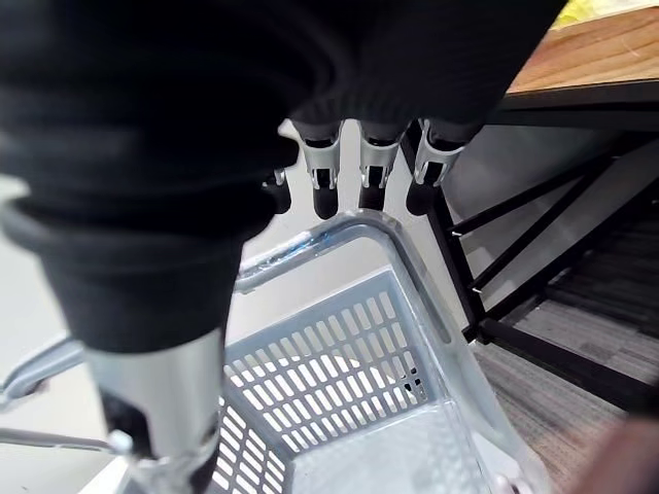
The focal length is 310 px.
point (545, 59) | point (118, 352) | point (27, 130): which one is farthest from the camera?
point (545, 59)

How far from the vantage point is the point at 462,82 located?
0.069 metres

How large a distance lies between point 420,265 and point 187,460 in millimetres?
115

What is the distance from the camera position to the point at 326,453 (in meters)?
0.439

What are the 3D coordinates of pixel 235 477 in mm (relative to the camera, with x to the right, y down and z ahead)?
(-103, 260, 371)

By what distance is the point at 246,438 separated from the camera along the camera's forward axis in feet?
1.338

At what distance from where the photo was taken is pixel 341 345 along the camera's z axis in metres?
0.385

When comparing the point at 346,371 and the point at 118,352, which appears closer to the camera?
the point at 118,352

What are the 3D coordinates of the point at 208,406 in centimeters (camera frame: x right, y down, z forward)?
(-3.0, 3.9, 8.2)

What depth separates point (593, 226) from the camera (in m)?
0.888

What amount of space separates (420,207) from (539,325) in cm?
97.4

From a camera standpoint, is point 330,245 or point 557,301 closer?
point 330,245

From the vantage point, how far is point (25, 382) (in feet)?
0.555

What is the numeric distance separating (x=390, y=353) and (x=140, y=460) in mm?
344

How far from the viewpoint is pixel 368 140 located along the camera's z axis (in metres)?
0.139

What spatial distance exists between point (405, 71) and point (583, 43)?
440 mm

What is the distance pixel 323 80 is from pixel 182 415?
0.275ft

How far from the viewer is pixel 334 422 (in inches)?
17.02

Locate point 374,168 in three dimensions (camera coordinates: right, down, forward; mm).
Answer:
(27, -47, 159)

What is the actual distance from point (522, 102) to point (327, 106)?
477 millimetres

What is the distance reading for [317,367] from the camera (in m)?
0.398

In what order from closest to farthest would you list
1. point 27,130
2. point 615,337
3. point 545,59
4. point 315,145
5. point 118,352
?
point 27,130, point 118,352, point 315,145, point 545,59, point 615,337

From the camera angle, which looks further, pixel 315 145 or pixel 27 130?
pixel 315 145
